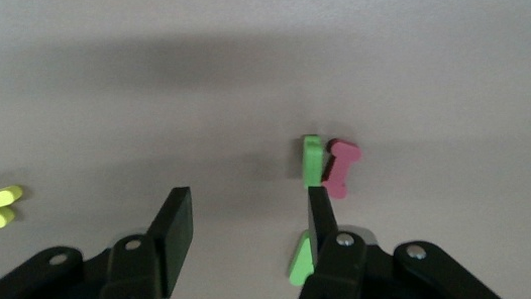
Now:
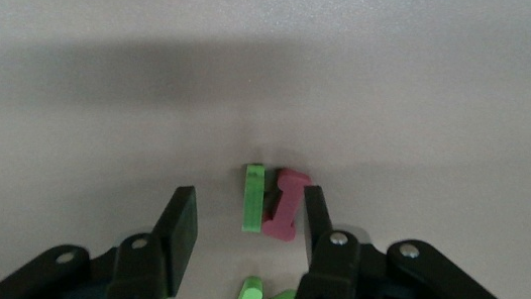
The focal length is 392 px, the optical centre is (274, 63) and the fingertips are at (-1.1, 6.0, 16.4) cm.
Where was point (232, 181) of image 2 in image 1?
[291, 149]
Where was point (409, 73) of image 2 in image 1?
[442, 55]
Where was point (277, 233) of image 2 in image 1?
[331, 192]
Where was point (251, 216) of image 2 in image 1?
[311, 177]
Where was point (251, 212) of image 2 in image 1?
[311, 174]
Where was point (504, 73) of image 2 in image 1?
[527, 54]
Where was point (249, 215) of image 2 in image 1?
[309, 176]
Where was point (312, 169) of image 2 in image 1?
[361, 139]
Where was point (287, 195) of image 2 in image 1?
[339, 160]
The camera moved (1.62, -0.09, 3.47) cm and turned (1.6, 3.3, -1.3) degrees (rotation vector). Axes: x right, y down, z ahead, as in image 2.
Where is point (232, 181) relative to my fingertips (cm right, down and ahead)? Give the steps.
Same point in image 1: (291, 149)
Lens distortion: small
Corrected for the turn = (291, 149) rotated by (-1.6, -3.3, 1.3) degrees = (266, 161)
Disparity in x = 266 − 232 = 34 px
Pixels from centre = 266 − 274 = -8 px
Depth = (focal length × move right − pixels from centre × move ahead) / disparity = (392 × 1.62 − (-8) × 3.47) / 34 = (635.04 − (-27.76)) / 34 = 662.8 / 34 = 19.5 cm
Right of the camera = (x − centre x) × depth / focal length = (232 − 274) × 19.5 / 392 = -2.1 cm
Down from the camera = (y − centre y) × depth / focal length = (181 − 63) × 19.5 / 392 = 5.9 cm
Offset = (right, down, depth) − fingertips = (-2.1, 5.9, 19.5) − (-1.1, 6.0, 16.4) = (-1.0, -0.1, 3.1) cm
Would the fingertips close on that exact spot? no
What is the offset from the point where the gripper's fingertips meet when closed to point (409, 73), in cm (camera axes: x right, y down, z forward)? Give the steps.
Same point in image 1: (442, 55)
Lens distortion: small
Corrected for the turn = (442, 55) rotated by (-1.6, -3.3, 1.3) degrees = (416, 69)
Disparity in x = 416 − 409 = 7 px, too small to triangulate
Estimated depth ≈ 18.4 cm
Right of the camera = (x − centre x) × depth / focal length = (409 − 274) × 18.4 / 392 = 6.3 cm
Down from the camera = (y − centre y) × depth / focal length = (73 − 63) × 18.4 / 392 = 0.5 cm
Offset = (right, down, depth) − fingertips = (6.3, 0.5, 18.4) − (-1.1, 6.0, 16.4) = (7.4, -5.5, 2.0) cm
Would the fingertips close on that exact spot? no
